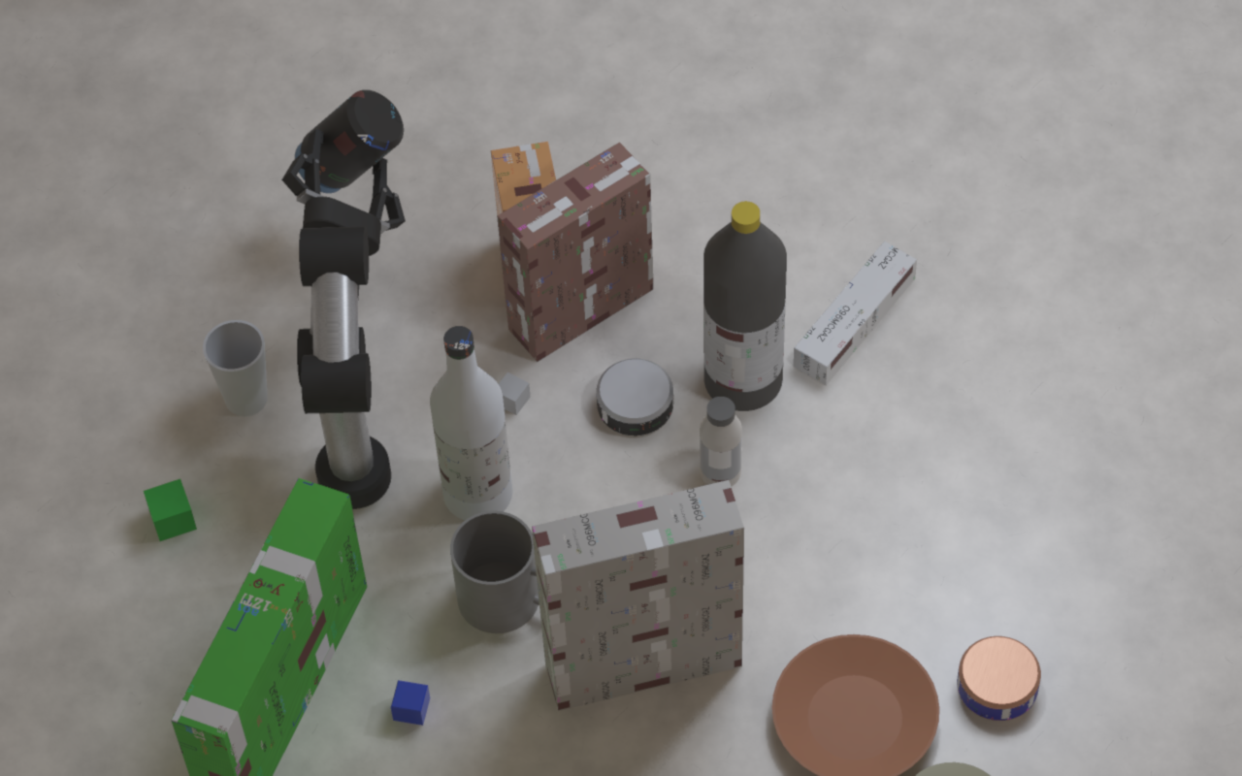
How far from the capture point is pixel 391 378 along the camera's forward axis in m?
3.38

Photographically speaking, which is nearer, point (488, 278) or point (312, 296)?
point (312, 296)

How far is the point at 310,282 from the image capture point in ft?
10.31

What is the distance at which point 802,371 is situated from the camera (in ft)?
11.04

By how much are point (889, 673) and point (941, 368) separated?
0.39 m

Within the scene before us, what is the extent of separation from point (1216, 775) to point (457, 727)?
781 millimetres

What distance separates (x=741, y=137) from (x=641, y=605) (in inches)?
29.84

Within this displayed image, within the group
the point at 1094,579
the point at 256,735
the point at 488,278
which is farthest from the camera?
the point at 488,278

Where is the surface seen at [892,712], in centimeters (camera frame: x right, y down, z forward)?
(28.1, 33.6, 313.0)

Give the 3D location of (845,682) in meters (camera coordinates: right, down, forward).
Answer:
(0.234, 0.307, 3.150)

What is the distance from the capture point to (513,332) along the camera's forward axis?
339.5cm

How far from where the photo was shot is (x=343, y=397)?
311.7cm

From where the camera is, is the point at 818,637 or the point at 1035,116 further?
the point at 1035,116

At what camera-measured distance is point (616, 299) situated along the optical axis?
11.136 ft

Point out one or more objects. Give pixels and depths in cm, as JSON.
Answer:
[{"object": "box", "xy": [855, 313], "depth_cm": 336.1}]

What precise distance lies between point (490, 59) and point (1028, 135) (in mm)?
646

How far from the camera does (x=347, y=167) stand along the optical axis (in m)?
3.31

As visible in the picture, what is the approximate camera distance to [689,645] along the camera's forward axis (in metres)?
3.10
